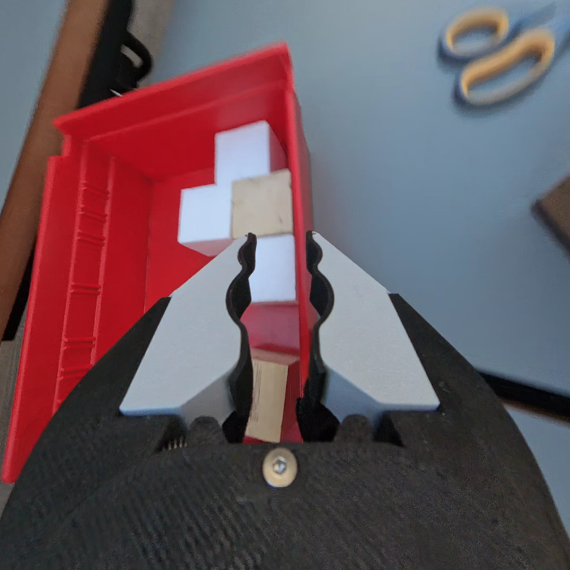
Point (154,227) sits 12.7 in from the camera.
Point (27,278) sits 11.9 in from the camera.
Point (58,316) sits 9.5 in from the camera.
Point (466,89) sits 9.1 in from the camera.
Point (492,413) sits 2.5 in from the camera.
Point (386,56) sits 10.3 in from the camera.
